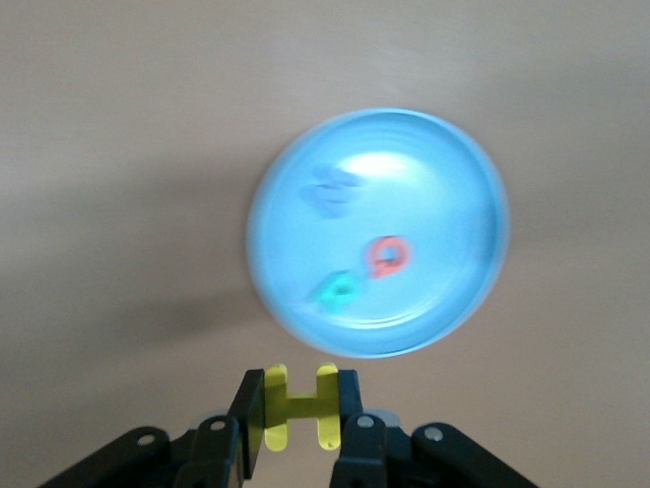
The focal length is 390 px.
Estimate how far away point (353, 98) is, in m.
0.298
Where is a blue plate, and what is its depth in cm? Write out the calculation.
Pixel: (378, 223)
Edges: (377, 109), (377, 356)
Span in pixels = 356 - 109 = 247 px
True span ≈ 19.8 cm
Distance from the camera = focal length * true span / span in pixels = 390 * 19.8 / 247 = 31.3 cm
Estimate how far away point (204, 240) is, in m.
0.312
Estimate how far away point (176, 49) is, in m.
0.276
